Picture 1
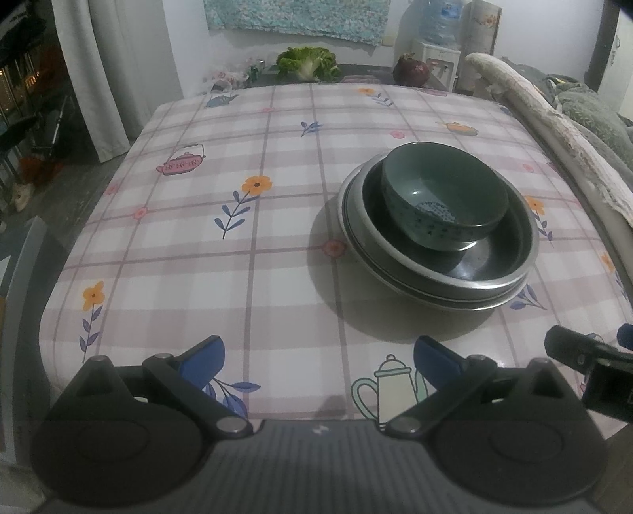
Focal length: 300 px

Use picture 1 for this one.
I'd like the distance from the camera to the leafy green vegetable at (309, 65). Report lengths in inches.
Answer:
24.1 inches, roughly.
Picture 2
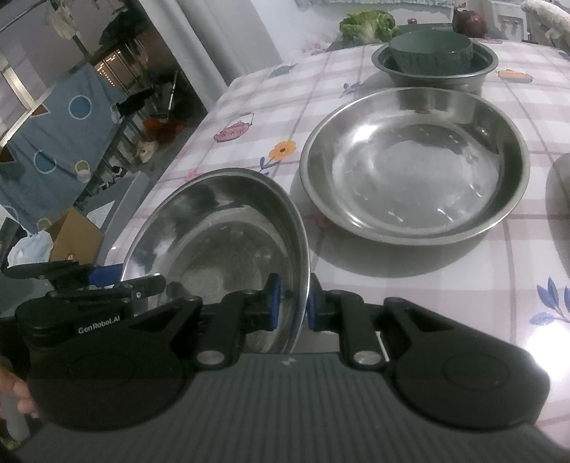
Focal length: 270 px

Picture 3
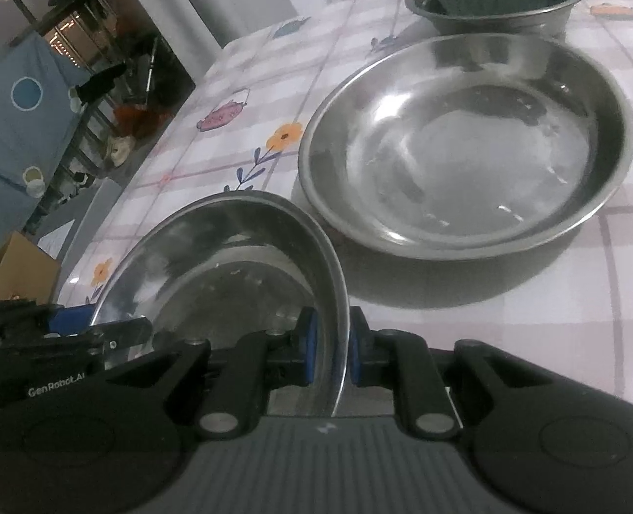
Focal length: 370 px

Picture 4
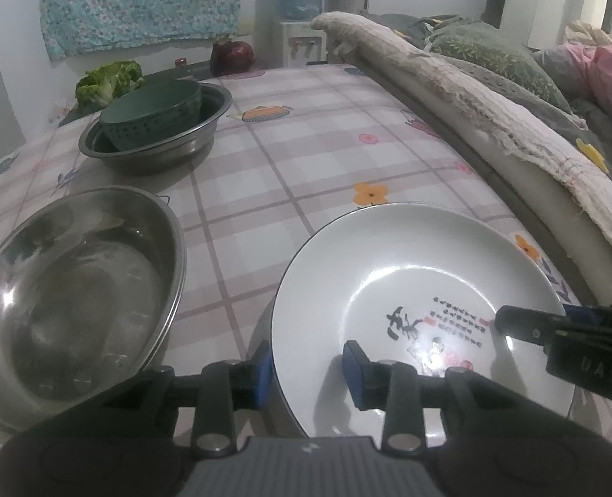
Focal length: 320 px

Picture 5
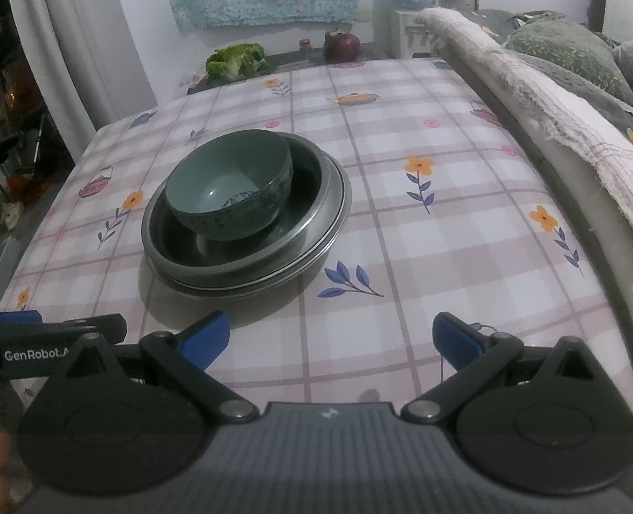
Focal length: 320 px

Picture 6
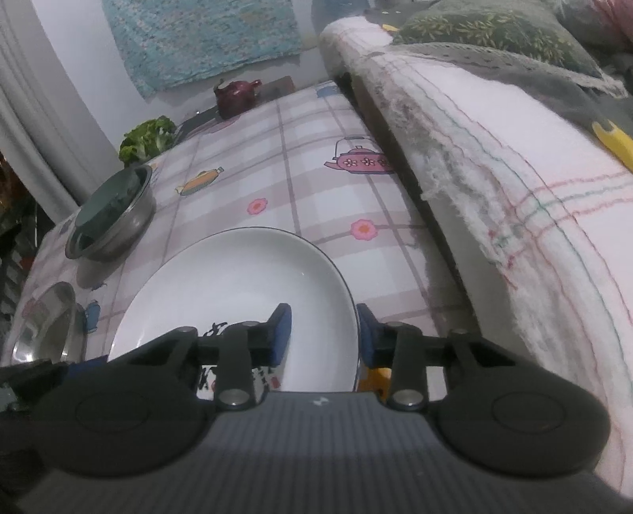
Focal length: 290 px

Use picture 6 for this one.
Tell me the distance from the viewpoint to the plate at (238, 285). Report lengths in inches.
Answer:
That's 7.4 inches.
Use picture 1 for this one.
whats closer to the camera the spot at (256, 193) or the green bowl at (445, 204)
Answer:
The green bowl at (445, 204) sits closer.
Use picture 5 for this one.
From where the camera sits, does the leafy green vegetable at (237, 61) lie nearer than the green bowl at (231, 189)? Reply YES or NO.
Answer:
NO
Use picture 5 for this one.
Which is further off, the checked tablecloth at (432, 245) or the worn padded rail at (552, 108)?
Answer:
That would be the worn padded rail.
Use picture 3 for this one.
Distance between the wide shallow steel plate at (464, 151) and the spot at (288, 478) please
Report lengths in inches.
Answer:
I get 8.3 inches.
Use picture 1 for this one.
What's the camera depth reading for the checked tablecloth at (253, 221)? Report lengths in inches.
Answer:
The depth is 11.7 inches.
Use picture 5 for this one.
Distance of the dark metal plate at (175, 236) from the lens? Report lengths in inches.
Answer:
It's 10.6 inches away.
